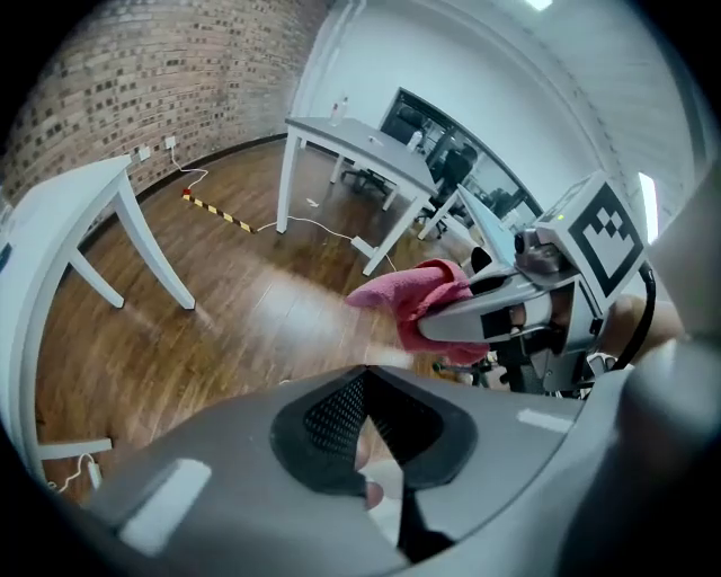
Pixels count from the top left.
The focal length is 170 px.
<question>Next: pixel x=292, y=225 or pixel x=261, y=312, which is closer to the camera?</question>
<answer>pixel x=261, y=312</answer>
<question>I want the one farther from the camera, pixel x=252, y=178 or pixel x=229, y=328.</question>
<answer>pixel x=252, y=178</answer>
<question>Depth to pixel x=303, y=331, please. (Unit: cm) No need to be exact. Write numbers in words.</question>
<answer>eighty-eight centimetres</answer>
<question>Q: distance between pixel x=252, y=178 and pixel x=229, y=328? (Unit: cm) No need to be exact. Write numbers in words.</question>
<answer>one hundred forty-six centimetres</answer>
